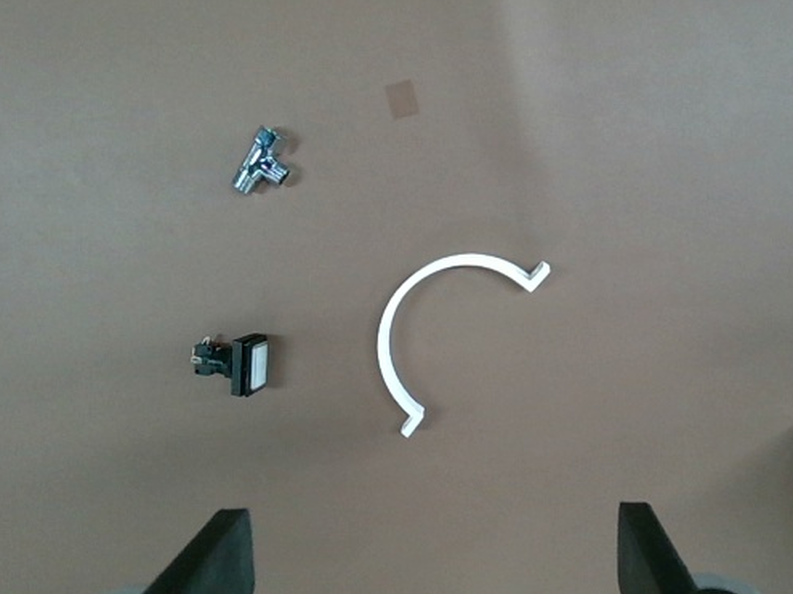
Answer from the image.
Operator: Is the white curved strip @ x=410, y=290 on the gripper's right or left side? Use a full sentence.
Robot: The side of the gripper that the white curved strip @ x=410, y=290 is on is the left.
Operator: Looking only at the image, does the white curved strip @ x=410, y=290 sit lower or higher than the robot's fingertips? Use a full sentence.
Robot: The white curved strip @ x=410, y=290 is higher in the image.
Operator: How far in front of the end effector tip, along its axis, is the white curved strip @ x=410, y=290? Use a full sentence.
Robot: In the gripper's forward direction, the gap from the tips to the white curved strip @ x=410, y=290 measures 39.4 centimetres.
